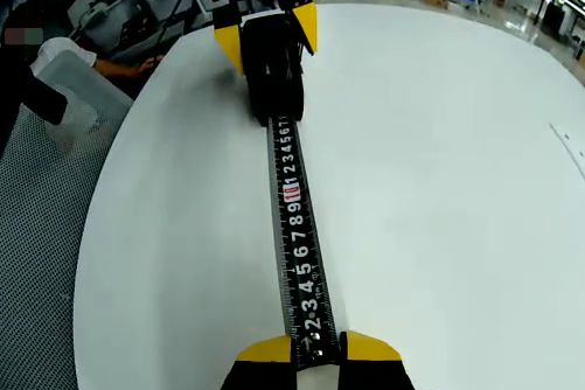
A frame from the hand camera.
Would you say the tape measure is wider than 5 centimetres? No
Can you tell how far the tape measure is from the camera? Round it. 12 centimetres
